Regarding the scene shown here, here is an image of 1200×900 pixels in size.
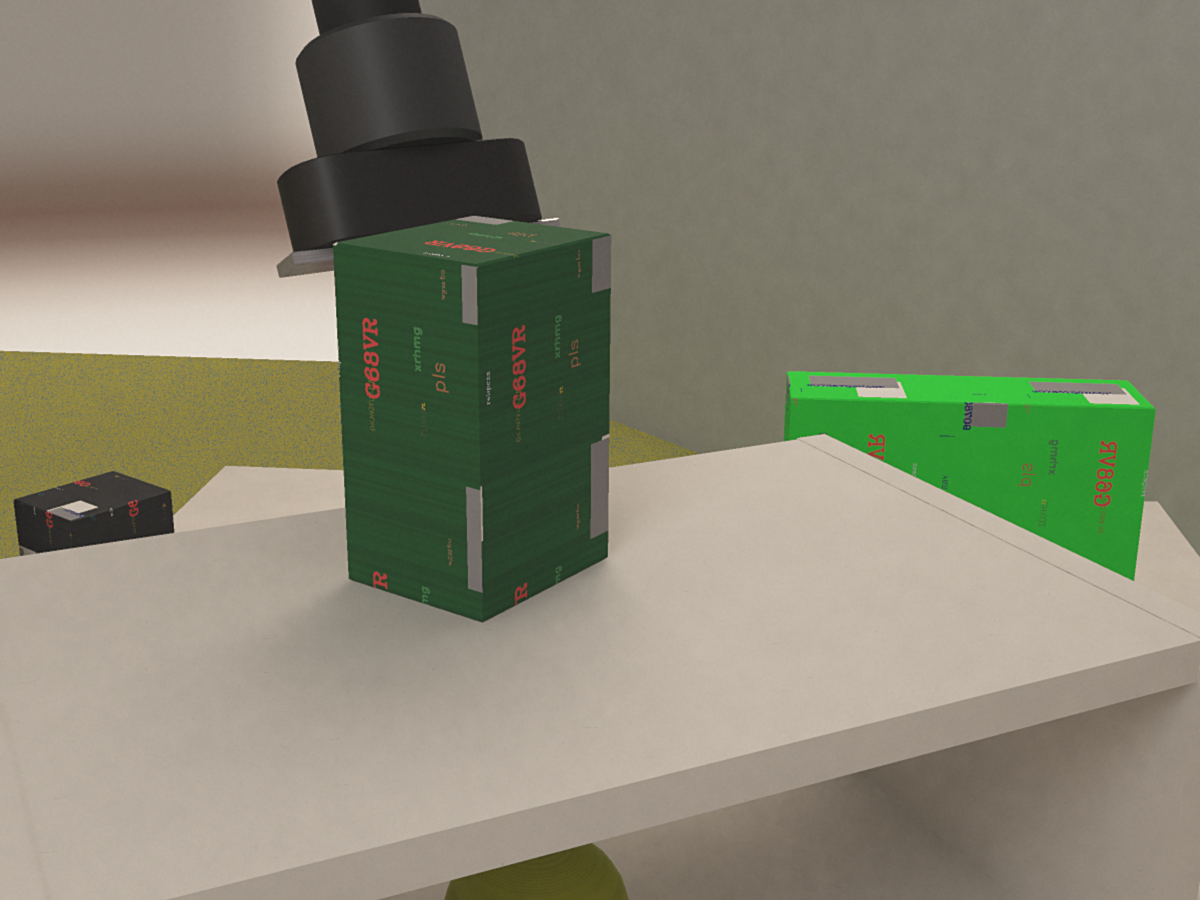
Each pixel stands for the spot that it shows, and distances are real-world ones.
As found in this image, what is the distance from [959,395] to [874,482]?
186mm

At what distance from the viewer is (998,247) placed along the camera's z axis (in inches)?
144.06

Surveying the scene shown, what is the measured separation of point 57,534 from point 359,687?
1.669 ft

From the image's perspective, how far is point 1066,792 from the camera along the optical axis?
58.1cm

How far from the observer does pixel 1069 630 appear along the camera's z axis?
1.691 feet

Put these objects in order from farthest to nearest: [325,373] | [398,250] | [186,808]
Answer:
1. [325,373]
2. [398,250]
3. [186,808]

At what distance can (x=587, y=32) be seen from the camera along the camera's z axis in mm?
4776

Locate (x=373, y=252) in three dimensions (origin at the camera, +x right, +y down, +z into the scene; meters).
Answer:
(-0.076, -0.066, 0.503)

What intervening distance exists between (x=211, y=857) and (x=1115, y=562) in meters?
0.594

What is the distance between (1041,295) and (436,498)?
10.781ft

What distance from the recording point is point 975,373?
3786 mm

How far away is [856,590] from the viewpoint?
54.7 centimetres

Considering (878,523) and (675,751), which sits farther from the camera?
(878,523)

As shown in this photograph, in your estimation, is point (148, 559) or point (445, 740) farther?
point (148, 559)

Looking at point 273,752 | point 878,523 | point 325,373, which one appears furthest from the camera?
point 325,373

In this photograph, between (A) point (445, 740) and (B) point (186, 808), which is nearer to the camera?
(B) point (186, 808)

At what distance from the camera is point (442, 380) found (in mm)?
499

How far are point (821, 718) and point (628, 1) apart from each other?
4.382m

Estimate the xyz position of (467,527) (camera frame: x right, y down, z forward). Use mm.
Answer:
(-45, 26, 509)

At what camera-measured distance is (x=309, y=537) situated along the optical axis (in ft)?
1.945

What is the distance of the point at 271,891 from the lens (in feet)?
1.234

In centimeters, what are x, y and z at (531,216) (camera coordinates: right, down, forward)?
(-3.0, -10.3, 66.5)

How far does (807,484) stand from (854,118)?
3459 millimetres
